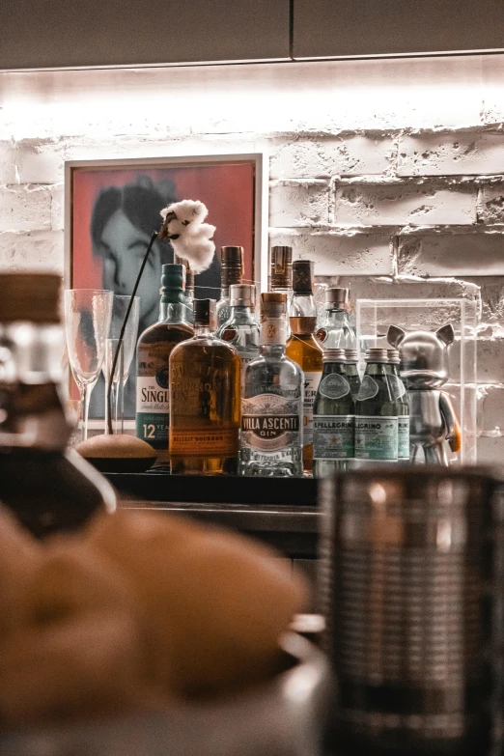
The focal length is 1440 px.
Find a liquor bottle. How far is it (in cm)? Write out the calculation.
Location: (305, 349)
Endpoints: (301, 260), (309, 472)
Apparent size = √((309 − 301)² + (472 − 260)²) = 212 px
Real size ≈ 30.6 cm
Distance = focal length × real size / apparent size = 1440 × 30.6 / 212 = 207.8 cm
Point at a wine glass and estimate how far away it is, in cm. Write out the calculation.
Location: (86, 339)
Endpoints: (84, 439), (88, 289)
Apparent size = √((88 − 84)² + (439 − 289)²) = 150 px
Real size ≈ 21.8 cm
Distance = focal length × real size / apparent size = 1440 × 21.8 / 150 = 209.3 cm
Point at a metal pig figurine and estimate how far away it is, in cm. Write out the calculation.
Location: (428, 392)
Endpoints: (419, 331), (436, 463)
Apparent size = √((436 − 419)² + (463 − 331)²) = 133 px
Real size ≈ 18.7 cm
Distance = focal length × real size / apparent size = 1440 × 18.7 / 133 = 202.5 cm
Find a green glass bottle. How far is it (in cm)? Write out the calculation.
Location: (333, 417)
Endpoints: (329, 476), (335, 350)
Apparent size = √((335 − 329)² + (476 − 350)²) = 126 px
Real size ≈ 17.1 cm
Distance = focal length × real size / apparent size = 1440 × 17.1 / 126 = 195.4 cm
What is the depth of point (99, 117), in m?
2.861
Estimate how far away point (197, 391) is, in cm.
197.8
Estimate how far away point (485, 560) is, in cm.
98.0
